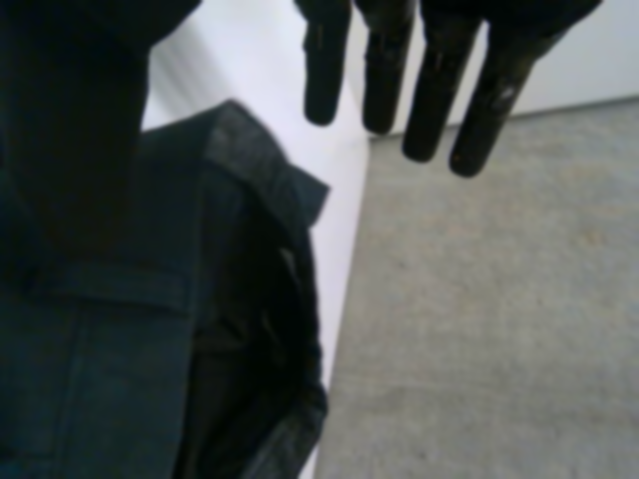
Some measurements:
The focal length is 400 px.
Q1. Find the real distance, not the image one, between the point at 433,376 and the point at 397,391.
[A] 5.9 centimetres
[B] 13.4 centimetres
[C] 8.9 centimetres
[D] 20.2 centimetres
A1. [A]

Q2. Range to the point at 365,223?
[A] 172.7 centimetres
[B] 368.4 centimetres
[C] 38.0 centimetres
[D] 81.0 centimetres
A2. [D]

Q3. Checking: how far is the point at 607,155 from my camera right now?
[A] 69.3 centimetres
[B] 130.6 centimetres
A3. [A]

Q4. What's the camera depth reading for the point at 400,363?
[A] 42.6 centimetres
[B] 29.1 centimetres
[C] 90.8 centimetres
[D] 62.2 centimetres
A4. [D]

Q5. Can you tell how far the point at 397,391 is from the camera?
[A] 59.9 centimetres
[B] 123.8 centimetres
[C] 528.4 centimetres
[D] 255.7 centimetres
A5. [A]

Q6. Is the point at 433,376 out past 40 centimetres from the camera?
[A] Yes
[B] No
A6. [A]

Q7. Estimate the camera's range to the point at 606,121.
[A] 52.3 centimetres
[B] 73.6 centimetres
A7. [B]

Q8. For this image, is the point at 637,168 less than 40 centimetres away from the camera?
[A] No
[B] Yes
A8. [A]

